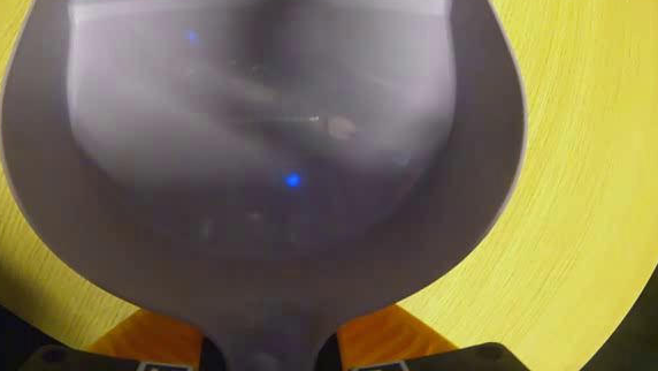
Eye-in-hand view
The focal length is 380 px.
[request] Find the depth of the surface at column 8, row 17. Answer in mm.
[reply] 124
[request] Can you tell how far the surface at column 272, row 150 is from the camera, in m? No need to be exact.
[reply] 0.15
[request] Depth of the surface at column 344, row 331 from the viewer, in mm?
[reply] 104
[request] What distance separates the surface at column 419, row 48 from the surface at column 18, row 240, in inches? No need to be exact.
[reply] 9
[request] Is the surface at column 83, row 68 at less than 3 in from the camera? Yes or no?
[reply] no
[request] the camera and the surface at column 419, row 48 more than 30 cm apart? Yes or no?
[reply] no
